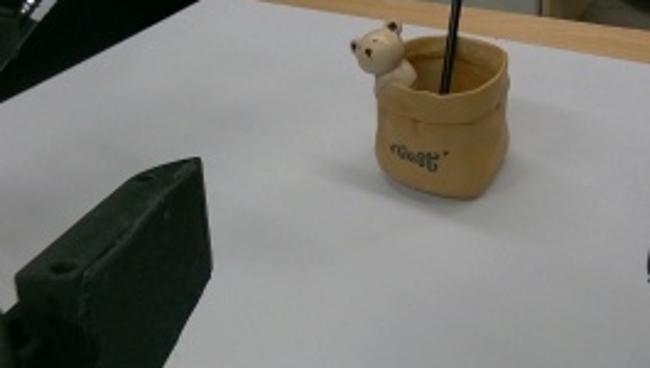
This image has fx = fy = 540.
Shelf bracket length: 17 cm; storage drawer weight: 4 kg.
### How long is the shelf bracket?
The shelf bracket is 17 cm long.

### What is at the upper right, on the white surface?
A tan pot with a bear figure

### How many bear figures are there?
Just one

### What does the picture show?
A tan, sack-shaped pot with a small bear figure on its rim and a thin black stick in it stands on a white surface, with dark gripper parts at the left.

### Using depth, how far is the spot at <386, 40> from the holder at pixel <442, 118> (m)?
0.052 m

